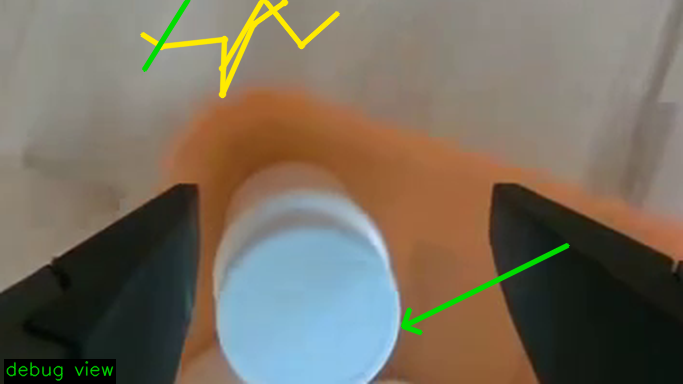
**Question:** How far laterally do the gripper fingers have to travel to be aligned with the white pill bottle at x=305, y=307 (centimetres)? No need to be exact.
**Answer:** Left 1 centimeter.

